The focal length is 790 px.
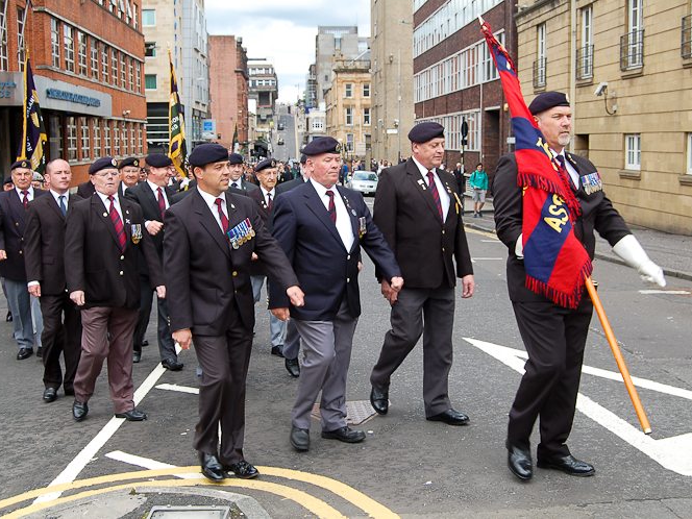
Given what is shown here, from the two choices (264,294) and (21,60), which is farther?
(21,60)

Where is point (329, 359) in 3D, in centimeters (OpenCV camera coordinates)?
(-11, 70, 553)

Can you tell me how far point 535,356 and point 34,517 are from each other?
3.07 meters

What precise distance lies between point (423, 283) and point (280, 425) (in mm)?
1574

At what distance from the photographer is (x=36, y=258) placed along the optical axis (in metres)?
7.15

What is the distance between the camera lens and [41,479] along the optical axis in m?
5.05

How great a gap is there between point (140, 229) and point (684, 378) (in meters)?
5.05

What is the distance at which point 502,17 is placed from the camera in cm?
3613

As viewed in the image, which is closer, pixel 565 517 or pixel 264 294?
pixel 565 517

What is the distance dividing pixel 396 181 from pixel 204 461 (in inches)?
98.3

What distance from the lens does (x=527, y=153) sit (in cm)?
482

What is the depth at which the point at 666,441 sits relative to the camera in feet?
18.1

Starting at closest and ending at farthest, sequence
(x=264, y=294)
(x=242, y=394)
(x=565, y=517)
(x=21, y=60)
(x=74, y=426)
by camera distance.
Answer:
(x=565, y=517) → (x=242, y=394) → (x=74, y=426) → (x=264, y=294) → (x=21, y=60)

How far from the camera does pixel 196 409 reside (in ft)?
21.6

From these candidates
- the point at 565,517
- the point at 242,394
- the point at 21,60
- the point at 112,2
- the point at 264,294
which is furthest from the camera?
the point at 112,2

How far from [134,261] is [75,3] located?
121 ft

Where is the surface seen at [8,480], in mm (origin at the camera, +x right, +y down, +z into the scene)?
(-2188, 1438, 5063)

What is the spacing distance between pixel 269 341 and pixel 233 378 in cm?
416

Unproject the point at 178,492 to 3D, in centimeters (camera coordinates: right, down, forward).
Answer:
(-100, 139, 467)

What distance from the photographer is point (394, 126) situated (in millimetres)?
77594

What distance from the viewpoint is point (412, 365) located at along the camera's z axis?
25.9 feet

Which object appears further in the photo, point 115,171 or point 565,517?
point 115,171

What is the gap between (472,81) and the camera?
1696 inches
